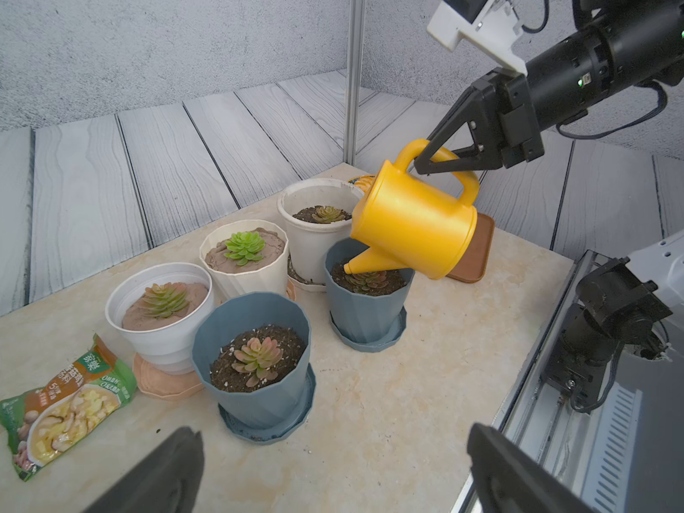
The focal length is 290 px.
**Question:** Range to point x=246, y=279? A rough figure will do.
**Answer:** 0.40 m

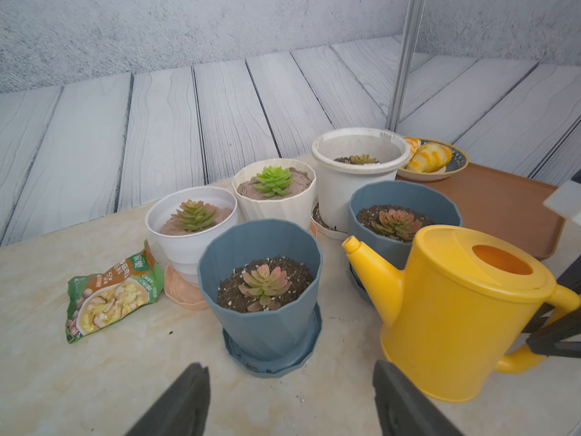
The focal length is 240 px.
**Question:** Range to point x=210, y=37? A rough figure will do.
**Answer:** 0.54 m

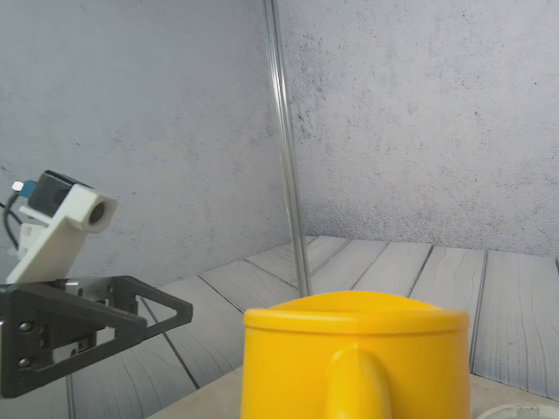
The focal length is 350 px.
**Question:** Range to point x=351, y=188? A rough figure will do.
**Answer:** 0.88 m

